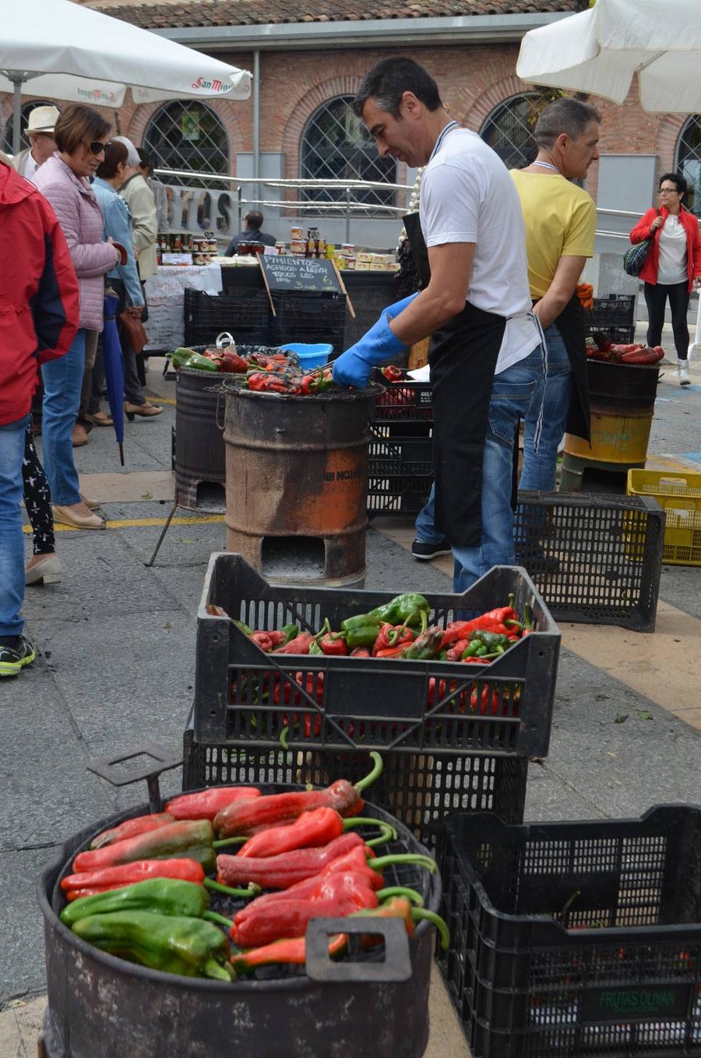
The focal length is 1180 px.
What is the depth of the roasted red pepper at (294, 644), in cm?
307.6
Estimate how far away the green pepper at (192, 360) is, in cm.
646.1
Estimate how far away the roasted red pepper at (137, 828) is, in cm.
234.6
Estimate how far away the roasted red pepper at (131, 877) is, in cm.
218.2
